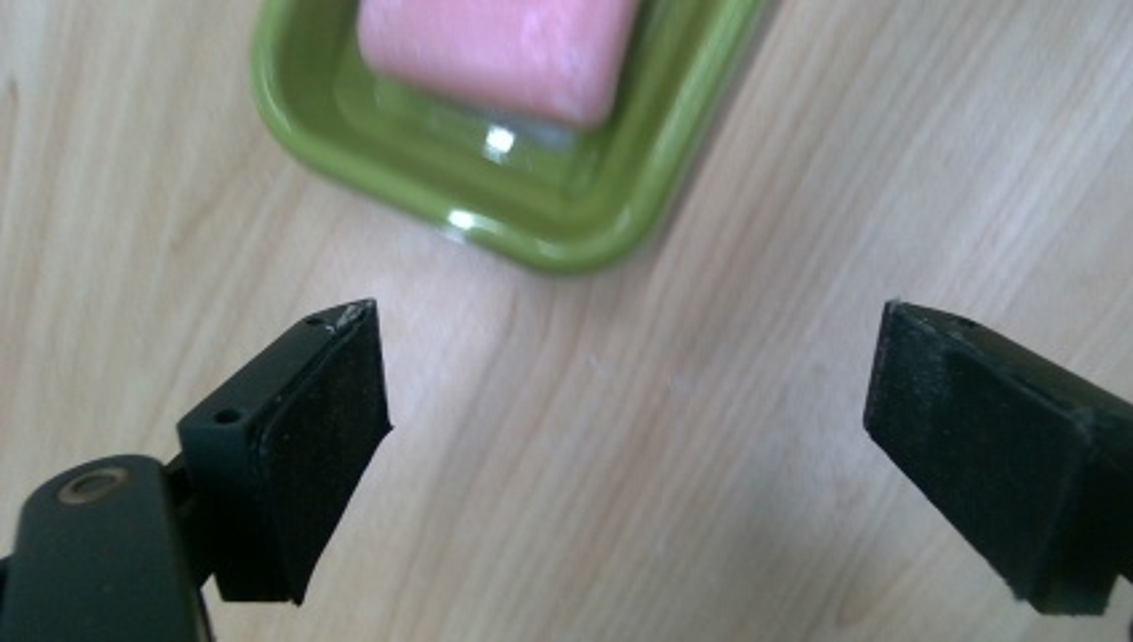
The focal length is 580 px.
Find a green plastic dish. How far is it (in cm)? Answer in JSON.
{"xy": [551, 193], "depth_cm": 14.0}
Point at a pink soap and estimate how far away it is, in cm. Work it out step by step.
Position in the image: (522, 57)
Opposite edges: (372, 64), (621, 64)
Apparent size = 621 - 372 = 249 px
Real size: about 4.9 cm
Distance = focal length * real size / apparent size = 580 * 4.9 / 249 = 11.4 cm
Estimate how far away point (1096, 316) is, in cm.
15.0
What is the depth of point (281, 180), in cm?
15.9
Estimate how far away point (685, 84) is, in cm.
11.3
